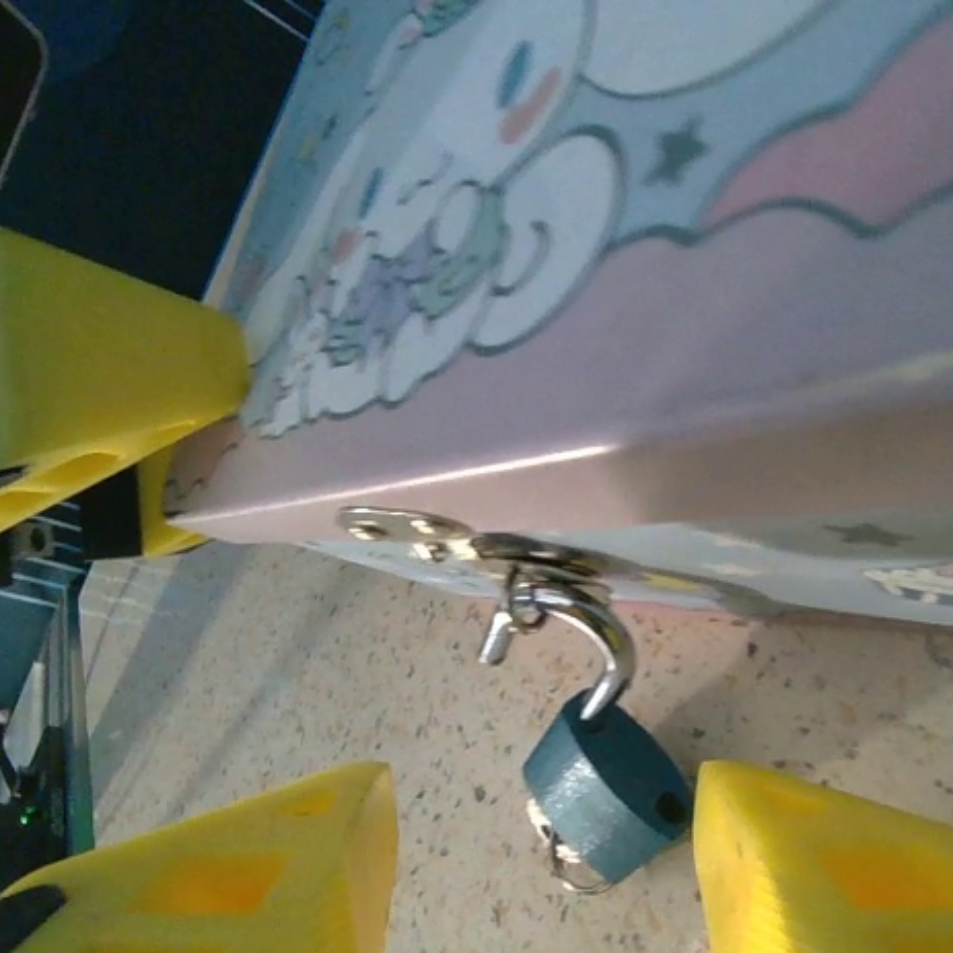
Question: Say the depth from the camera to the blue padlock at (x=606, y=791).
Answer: around 0.115 m

